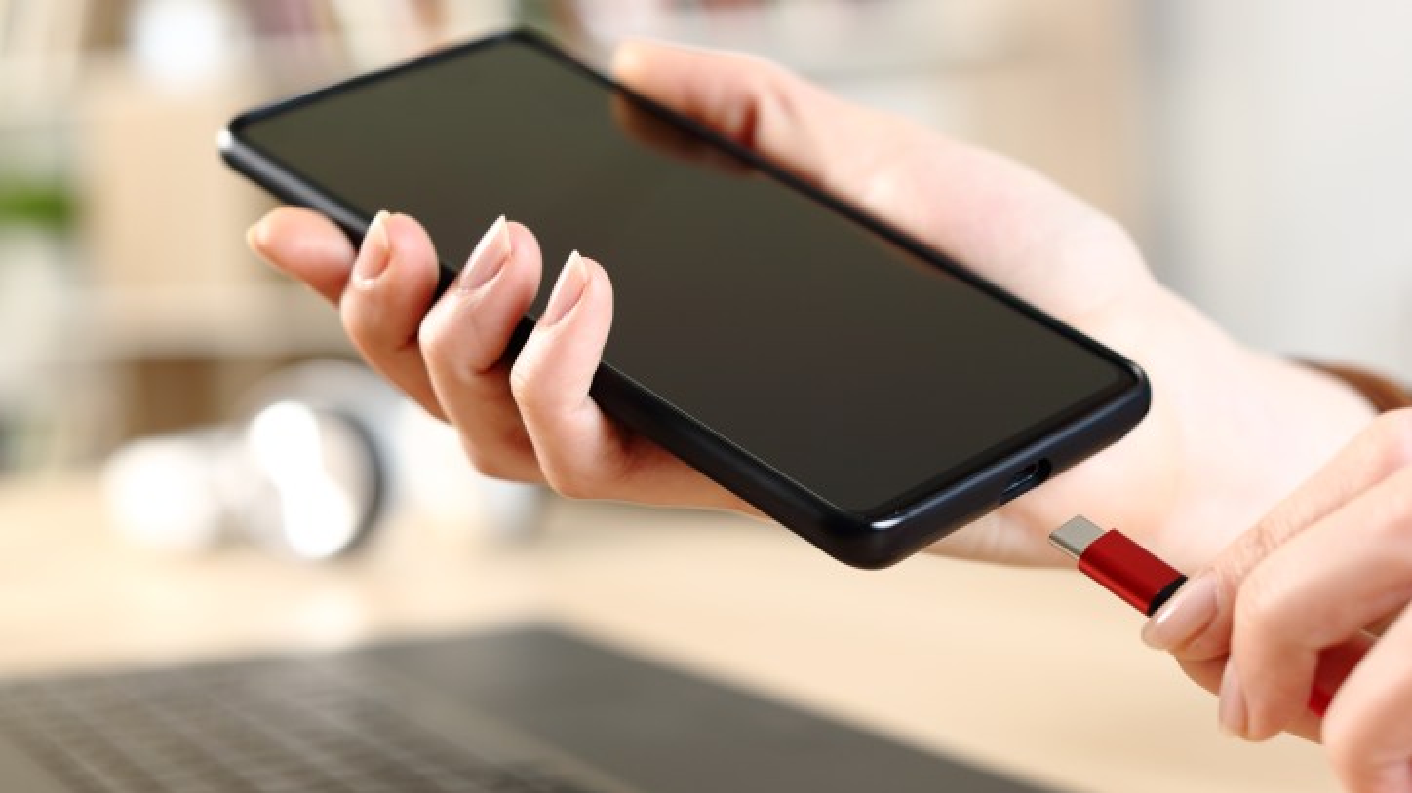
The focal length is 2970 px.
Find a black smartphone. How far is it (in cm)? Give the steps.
Pixel: (720, 289)
Edges: (307, 94), (1063, 468)
Size in the image = sqrt((1063 - 307)^2 + (468 - 94)^2) = 843 px
Physical size: about 15.5 cm
Depth = focal length * physical size / size in the image = 2970 * 15.5 / 843 = 54.6 cm
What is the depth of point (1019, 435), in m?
0.502
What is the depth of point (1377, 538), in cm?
41.6
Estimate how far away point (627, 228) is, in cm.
56.5
